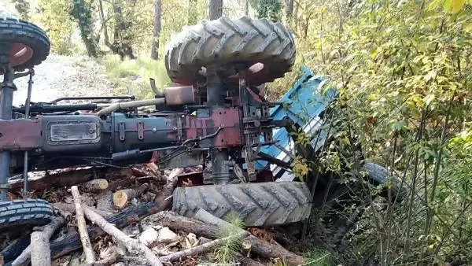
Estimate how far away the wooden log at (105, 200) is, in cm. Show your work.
Opposite edges: (107, 189), (107, 212)
Physical size ≈ 17.9 cm
Size in the image = 212 - 189 = 23 px
Focal length ≈ 490 px
Depth = focal length · physical size / size in the image = 490 · 17.9 / 23 = 381.3 cm
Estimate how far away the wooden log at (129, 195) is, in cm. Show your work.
Opposite edges: (115, 207), (146, 183)
Physical size ≈ 31.3 cm
Size in the image = √((146 - 115)² + (207 - 183)²) = 39 px
Depth = focal length · physical size / size in the image = 490 · 31.3 / 39 = 393.3 cm
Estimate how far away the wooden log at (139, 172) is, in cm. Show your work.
Opposite edges: (131, 169), (148, 175)
Physical size ≈ 16.5 cm
Size in the image = √((148 - 131)² + (175 - 169)²) = 18 px
Depth = focal length · physical size / size in the image = 490 · 16.5 / 18 = 449.2 cm
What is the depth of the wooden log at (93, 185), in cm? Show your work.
Opposite edges: (81, 190), (108, 181)
Physical size ≈ 23.5 cm
Size in the image = √((108 - 81)² + (190 - 181)²) = 28 px
Depth = focal length · physical size / size in the image = 490 · 23.5 / 28 = 411.2 cm
